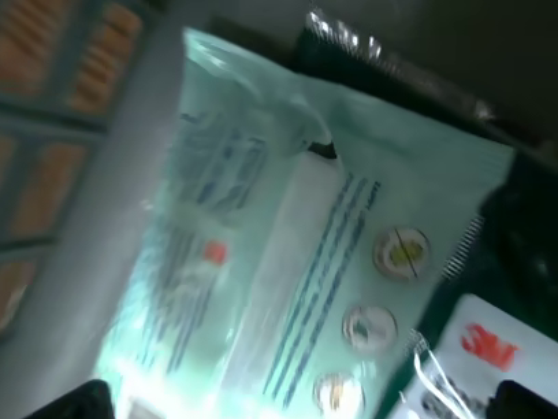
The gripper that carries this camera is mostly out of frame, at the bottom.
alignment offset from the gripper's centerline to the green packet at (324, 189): Right: 8 millimetres, up: 34 millimetres.
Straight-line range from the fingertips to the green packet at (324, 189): 55 millimetres.
